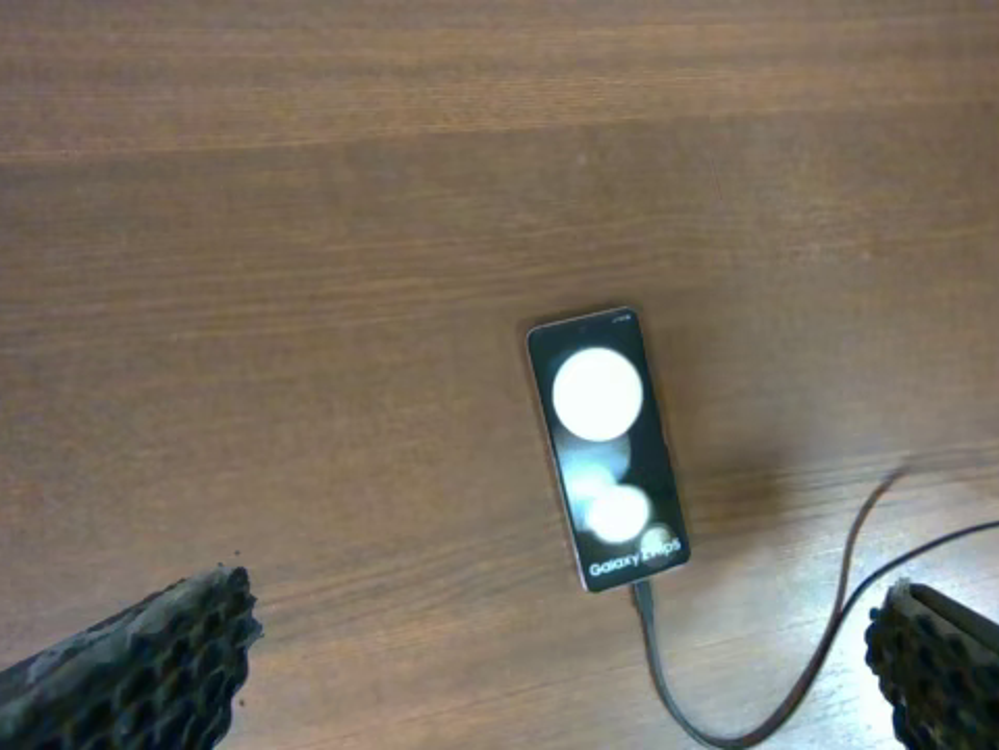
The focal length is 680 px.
Measured at the fingertips, my distance to the phone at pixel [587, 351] is 0.317 meters.
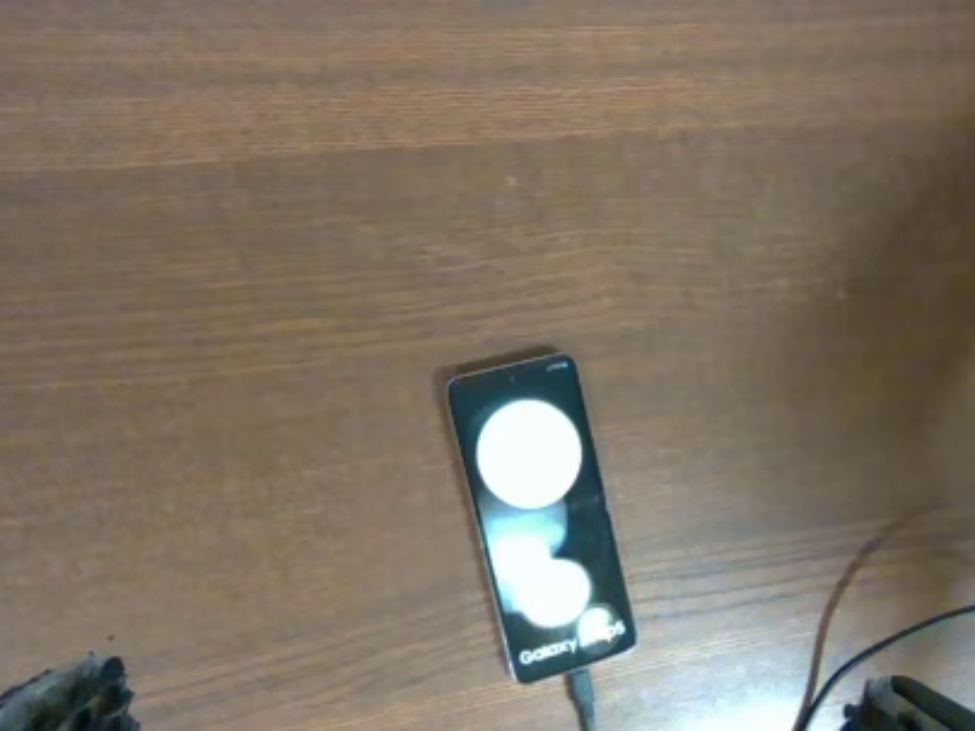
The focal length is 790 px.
Measured at the fingertips, my distance to the phone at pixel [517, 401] is 0.317 meters.
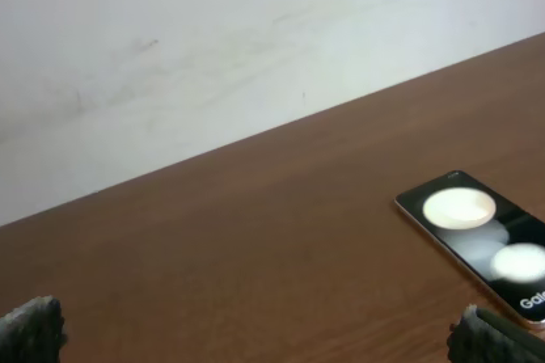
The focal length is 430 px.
Measured at the fingertips, my distance to the phone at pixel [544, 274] is 0.262 meters.
